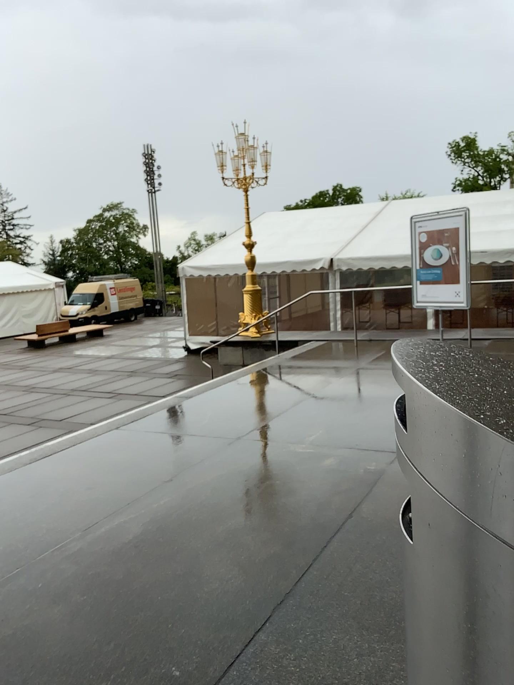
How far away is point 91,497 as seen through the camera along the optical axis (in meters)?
3.70

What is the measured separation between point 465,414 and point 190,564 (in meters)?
2.35

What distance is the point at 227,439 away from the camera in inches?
186

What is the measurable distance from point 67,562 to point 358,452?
2198mm

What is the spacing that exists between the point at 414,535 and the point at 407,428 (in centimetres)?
21

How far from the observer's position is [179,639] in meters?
2.26

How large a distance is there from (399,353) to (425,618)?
1.38 feet

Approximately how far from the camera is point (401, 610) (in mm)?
2311

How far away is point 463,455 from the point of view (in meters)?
0.77

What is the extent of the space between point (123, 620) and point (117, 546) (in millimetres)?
677

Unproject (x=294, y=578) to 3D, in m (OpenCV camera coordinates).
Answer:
(0.17, 1.09, 2.63)

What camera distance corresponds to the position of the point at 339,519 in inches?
125

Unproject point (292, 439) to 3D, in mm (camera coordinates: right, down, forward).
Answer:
(271, 790, 4598)

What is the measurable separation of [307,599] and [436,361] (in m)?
1.82

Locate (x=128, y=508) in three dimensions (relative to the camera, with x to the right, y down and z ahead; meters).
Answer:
(-0.79, 1.03, 3.51)

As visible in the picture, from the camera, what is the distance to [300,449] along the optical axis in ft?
14.2

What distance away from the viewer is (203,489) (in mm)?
3721

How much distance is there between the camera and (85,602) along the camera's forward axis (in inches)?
101
